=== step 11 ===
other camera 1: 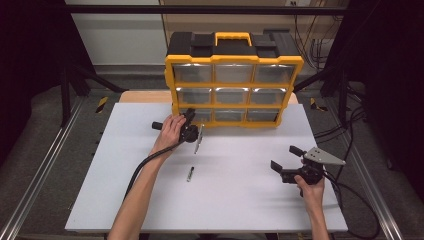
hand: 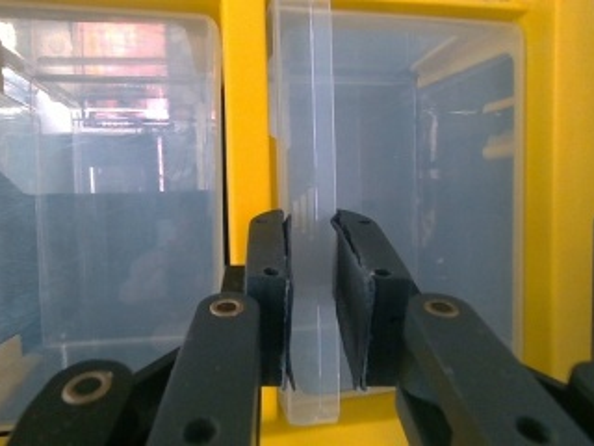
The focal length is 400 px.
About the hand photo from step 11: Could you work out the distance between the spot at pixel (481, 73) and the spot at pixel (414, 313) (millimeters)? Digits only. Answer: 79
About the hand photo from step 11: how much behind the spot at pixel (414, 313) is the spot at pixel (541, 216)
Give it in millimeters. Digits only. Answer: 58
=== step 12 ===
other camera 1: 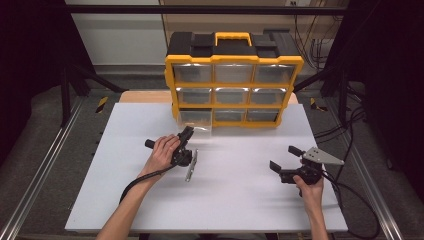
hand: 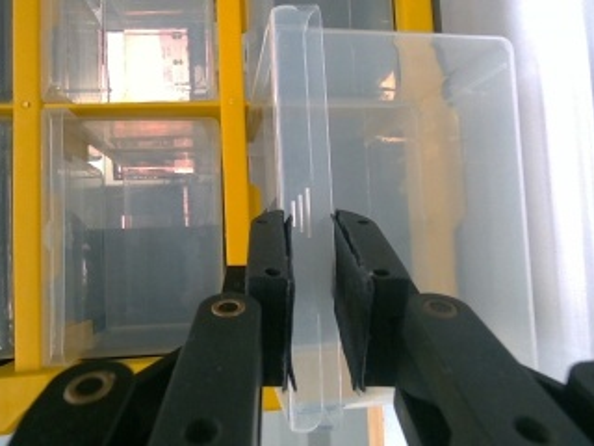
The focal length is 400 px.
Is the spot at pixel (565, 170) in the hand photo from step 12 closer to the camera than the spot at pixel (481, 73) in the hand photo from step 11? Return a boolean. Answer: False
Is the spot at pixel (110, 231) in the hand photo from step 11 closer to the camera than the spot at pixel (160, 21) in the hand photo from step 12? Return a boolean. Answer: True
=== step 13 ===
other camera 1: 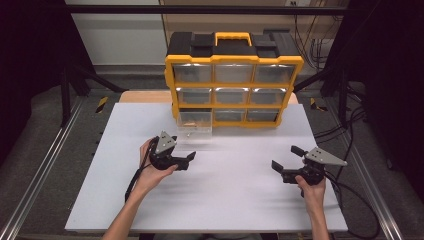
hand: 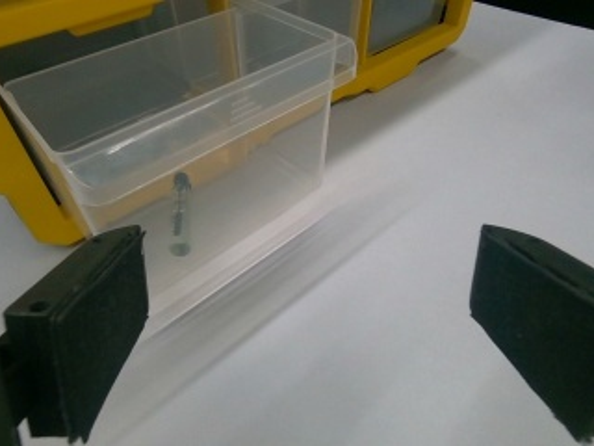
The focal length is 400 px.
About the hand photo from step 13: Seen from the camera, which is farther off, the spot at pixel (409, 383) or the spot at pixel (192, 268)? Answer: spot at pixel (192, 268)
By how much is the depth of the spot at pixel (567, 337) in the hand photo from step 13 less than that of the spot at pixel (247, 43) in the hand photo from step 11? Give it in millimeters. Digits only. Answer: 31
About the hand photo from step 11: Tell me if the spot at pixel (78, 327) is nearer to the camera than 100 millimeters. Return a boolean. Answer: False
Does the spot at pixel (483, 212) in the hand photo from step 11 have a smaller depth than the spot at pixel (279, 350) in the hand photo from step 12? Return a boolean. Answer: False
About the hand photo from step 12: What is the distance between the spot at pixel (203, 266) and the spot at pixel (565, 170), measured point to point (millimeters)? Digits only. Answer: 153
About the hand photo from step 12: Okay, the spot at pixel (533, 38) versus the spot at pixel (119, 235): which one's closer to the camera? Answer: spot at pixel (533, 38)
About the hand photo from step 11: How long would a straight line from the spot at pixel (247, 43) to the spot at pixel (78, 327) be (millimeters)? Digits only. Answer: 133
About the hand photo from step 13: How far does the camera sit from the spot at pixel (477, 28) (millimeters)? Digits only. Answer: 431
